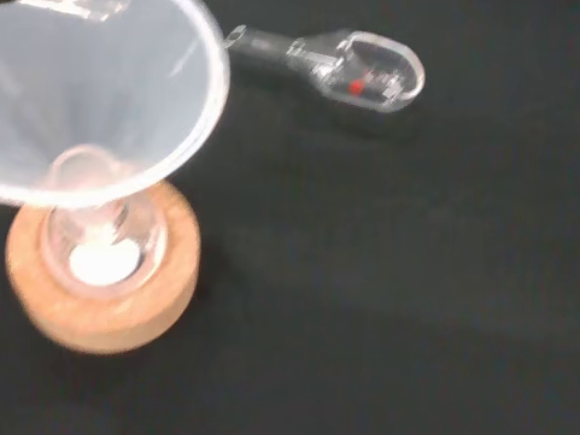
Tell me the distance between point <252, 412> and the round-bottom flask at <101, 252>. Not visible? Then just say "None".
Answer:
roughly 93 millimeters
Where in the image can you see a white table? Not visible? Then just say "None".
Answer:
None
